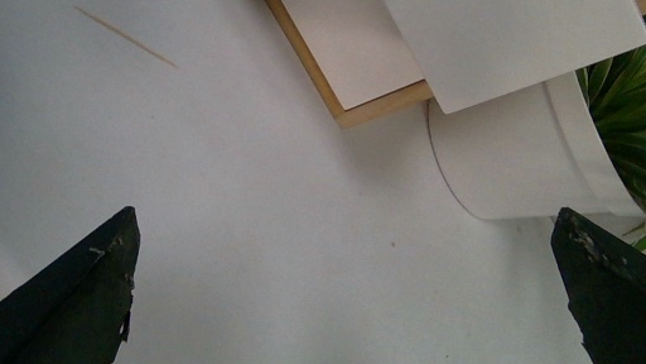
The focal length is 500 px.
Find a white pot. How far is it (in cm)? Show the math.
Location: (522, 154)
Edges: (445, 176), (602, 145)
Span in pixels = sqrt((602 - 445)**2 + (176 - 145)**2) = 160 px
Actual span ~ 13.0 cm
Distance = focal length * actual span / span in pixels = 500 * 13.0 / 160 = 40.6 cm
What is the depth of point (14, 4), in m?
0.22
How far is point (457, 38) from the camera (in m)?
0.20
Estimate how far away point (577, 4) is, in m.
0.17
